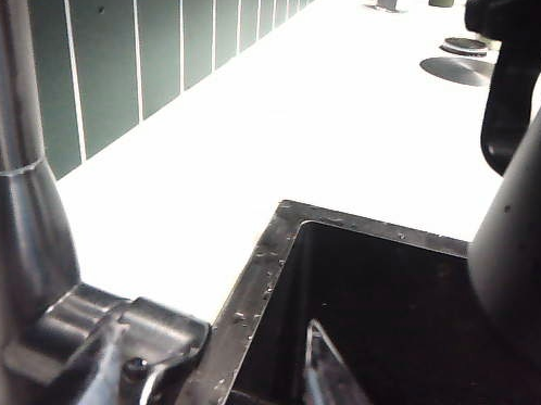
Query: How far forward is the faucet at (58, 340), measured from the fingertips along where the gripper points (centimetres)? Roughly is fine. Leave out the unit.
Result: 5
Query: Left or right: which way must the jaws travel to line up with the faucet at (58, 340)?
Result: left
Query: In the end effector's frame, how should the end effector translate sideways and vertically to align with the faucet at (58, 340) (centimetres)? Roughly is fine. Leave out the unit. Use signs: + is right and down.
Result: (-6, 7)
